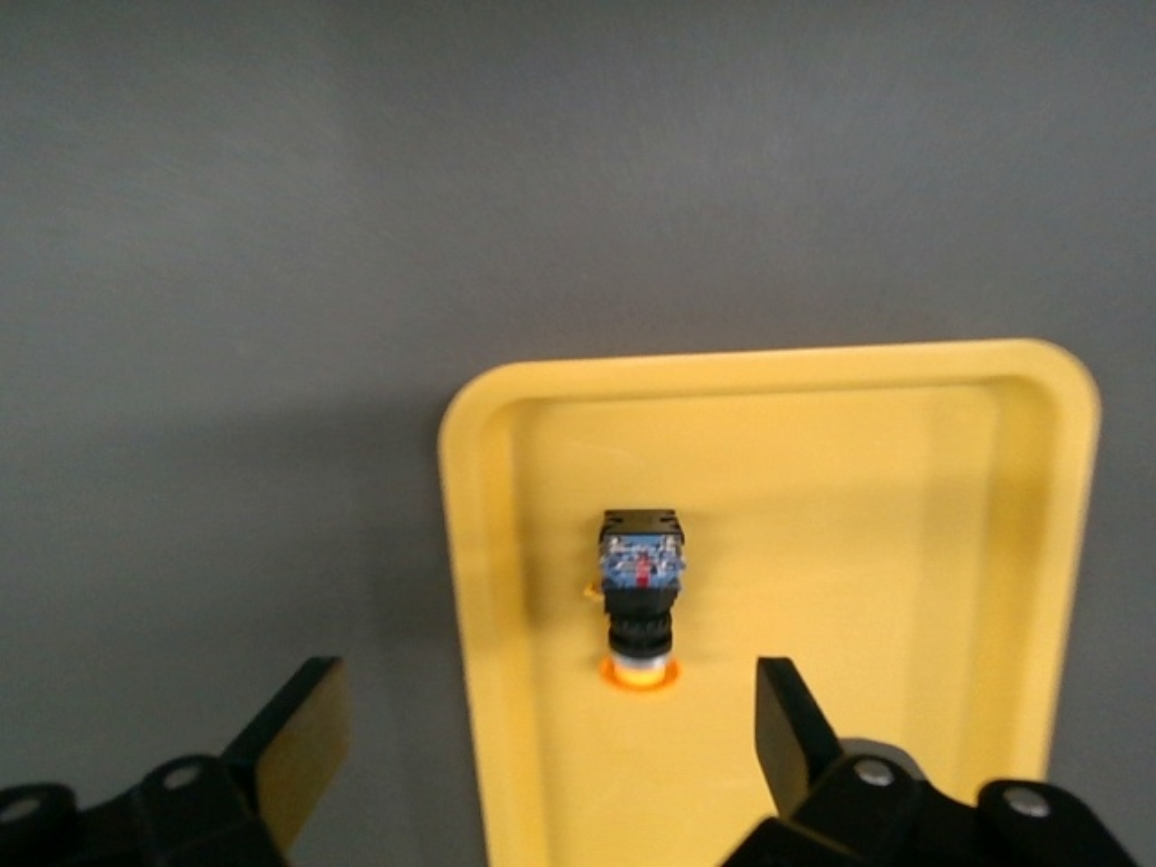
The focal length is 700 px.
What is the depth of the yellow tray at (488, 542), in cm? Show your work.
Actual size ≈ 26.9 cm
Edge pixels: (459, 621), (1073, 592)
Size in the image = √((1073 − 459)² + (621 − 592)²) = 615 px
Distance from the camera = focal length × actual size / size in the image = 700 × 26.9 / 615 = 30.6 cm
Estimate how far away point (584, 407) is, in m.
0.307
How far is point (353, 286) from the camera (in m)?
0.297
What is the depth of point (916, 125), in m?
0.275
